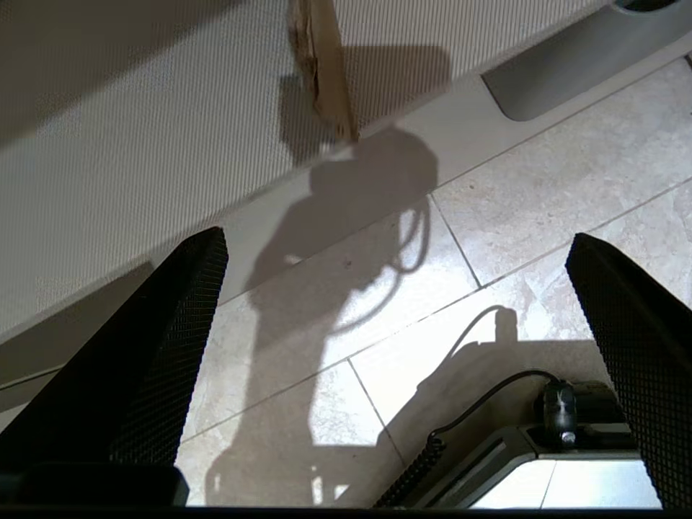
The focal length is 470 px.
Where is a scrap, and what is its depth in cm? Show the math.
Location: (322, 65)
Endpoints: (299, 75), (344, 66)
Size in the image = sqrt((344 - 299)**2 + (75 - 66)**2) = 46 px
Real size ~ 1.6 cm
Distance from the camera = focal length * real size / size in the image = 470 * 1.6 / 46 = 16.3 cm
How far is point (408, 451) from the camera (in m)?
0.60
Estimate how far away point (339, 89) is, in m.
0.17
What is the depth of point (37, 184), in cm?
17.6
